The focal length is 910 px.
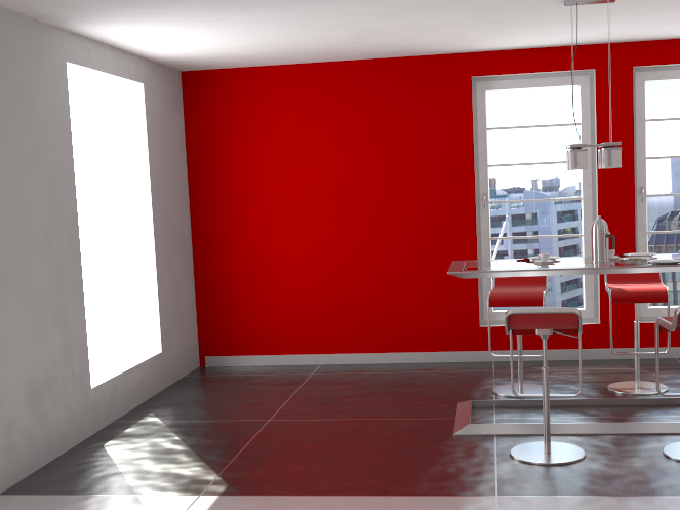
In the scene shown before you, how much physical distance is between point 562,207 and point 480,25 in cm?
203

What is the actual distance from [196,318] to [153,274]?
3.35 feet

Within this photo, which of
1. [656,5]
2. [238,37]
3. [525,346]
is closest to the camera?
[656,5]

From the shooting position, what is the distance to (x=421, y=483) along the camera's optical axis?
4.63 m

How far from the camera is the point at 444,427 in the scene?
5692 mm

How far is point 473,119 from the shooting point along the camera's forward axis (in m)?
7.72

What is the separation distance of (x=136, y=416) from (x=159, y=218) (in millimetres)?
1691

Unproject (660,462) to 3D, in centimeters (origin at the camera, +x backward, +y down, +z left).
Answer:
(-477, 110, -170)

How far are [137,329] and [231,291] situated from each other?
1055 millimetres

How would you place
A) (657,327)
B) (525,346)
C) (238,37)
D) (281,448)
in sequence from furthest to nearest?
(525,346)
(238,37)
(281,448)
(657,327)

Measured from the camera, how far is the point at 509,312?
4775mm

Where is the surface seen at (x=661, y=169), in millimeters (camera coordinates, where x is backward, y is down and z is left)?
(-7502, -706, -2664)

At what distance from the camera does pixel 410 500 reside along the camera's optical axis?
4.40 metres

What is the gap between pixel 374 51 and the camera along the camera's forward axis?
7.31 metres

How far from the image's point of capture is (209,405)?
6613mm

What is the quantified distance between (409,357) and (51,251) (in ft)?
11.2

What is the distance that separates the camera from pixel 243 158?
794cm

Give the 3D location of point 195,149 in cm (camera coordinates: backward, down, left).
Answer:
(-801, -92, 126)

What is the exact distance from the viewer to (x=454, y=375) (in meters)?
7.25

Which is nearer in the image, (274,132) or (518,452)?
(518,452)

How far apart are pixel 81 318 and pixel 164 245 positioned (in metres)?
1.63

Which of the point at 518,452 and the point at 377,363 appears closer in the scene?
the point at 518,452

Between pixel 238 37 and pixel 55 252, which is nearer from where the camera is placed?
pixel 55 252
